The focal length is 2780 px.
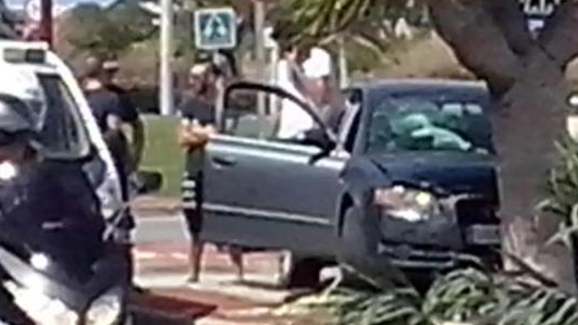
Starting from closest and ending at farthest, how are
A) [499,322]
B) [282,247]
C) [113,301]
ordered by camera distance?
[113,301]
[499,322]
[282,247]

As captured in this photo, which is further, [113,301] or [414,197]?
[414,197]

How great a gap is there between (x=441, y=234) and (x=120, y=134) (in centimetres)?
225

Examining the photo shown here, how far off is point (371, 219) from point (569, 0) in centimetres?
209

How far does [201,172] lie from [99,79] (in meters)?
1.68

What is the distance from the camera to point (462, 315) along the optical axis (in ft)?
54.9

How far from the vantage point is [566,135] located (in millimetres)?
17082

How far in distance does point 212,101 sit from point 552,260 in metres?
12.2

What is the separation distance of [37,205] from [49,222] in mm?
80

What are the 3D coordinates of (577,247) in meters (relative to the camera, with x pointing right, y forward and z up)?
(1.75, 16.94, -0.52)

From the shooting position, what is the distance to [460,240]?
1795cm

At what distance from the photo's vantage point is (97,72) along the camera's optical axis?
62.9 feet

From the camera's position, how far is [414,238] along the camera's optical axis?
18.0m

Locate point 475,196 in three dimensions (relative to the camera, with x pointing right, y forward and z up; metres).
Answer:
(1.21, 18.13, -0.22)

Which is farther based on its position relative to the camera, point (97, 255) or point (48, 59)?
point (48, 59)

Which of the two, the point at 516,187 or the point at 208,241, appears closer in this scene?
the point at 516,187

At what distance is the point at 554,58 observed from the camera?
1707 centimetres

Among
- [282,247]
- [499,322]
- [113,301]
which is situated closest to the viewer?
[113,301]

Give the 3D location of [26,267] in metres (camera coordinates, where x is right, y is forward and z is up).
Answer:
(-0.88, 9.30, -0.35)

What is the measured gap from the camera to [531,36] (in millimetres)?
17148

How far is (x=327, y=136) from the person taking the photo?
19.5 m

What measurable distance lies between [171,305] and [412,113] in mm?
2124

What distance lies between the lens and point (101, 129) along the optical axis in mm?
18203
